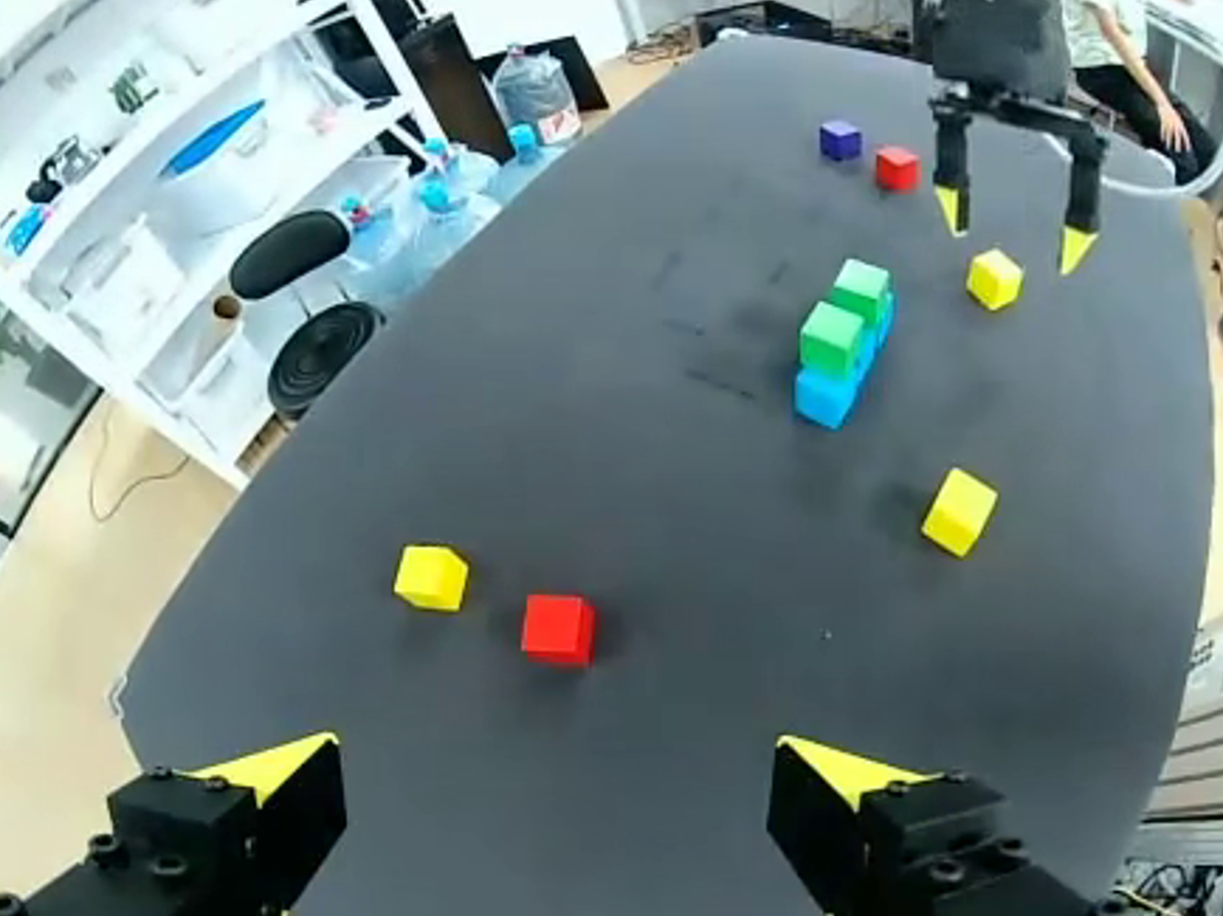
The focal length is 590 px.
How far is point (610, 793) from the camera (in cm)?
28.6
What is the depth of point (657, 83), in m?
0.60
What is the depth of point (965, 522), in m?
0.26
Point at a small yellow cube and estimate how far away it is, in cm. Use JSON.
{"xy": [993, 283], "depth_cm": 31.3}
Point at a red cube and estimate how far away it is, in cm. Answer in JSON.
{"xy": [562, 621], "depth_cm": 30.5}
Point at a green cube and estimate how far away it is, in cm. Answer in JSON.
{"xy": [829, 331], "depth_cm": 29.5}
